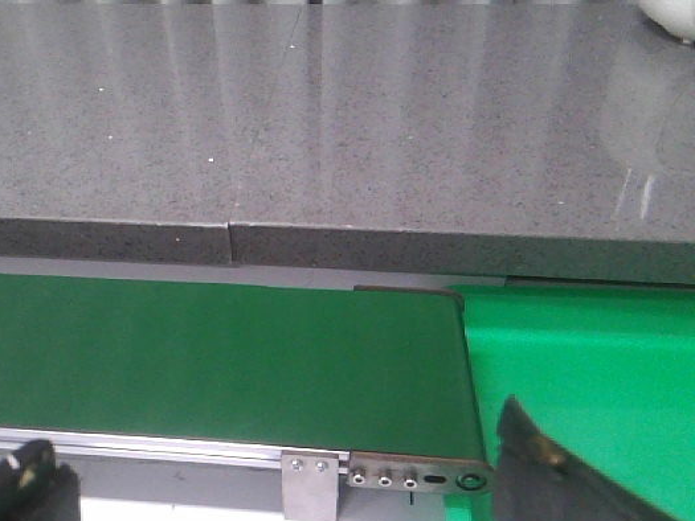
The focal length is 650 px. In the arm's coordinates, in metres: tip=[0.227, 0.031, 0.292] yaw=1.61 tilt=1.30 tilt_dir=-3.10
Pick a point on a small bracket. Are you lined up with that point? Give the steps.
Small bracket: at (311, 472)
Where the gripper would land if lowered straight down: below the picture
Gap right in the picture: about 0.011 m
Gap up in the picture: about 0.177 m
Picture right, in the arm's axes = (cos(yaw), sin(yaw)) = (cos(1.61), sin(1.61)) = (-0.039, 0.999)
Picture up, in the arm's axes = (-sin(yaw), cos(yaw)) = (-0.999, -0.039)
Move = gap right * picture right + gap up * picture up = 0.011 * (-0.039, 0.999) + 0.177 * (-0.999, -0.039) = (-0.177, 0.004) m
New position = tip + move = (0.227, 0.031) + (-0.177, 0.004) = (0.050, 0.035) m
Length of the move = sqrt((-0.177)^2 + 0.004^2) = 0.177 m
Lined up (within 0.02 m)? 0.177 >= 0.02, so no
